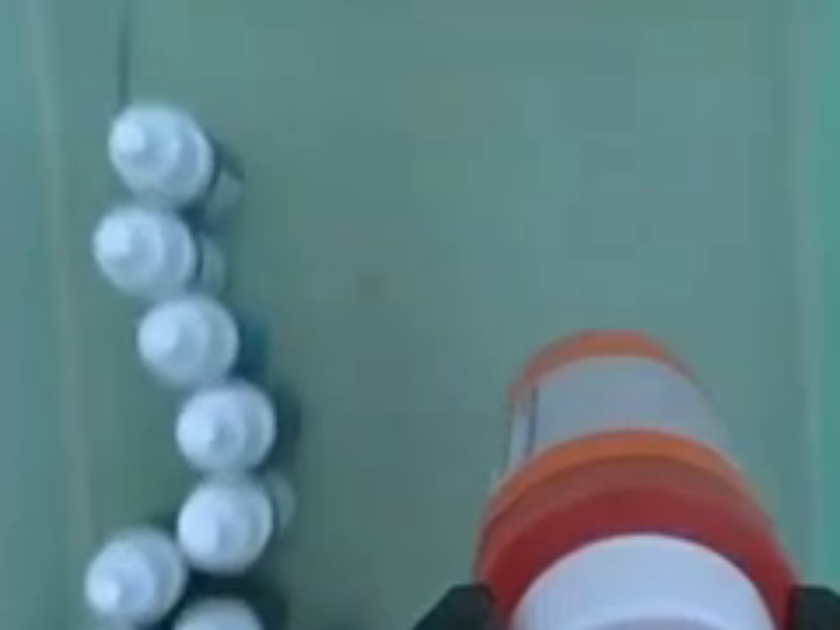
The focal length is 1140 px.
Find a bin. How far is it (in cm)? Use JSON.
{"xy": [551, 68], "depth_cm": 25.2}
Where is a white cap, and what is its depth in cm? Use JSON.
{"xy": [141, 572], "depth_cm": 21.9}
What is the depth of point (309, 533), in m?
0.261
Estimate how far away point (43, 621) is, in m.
0.262
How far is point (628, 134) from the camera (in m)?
0.253
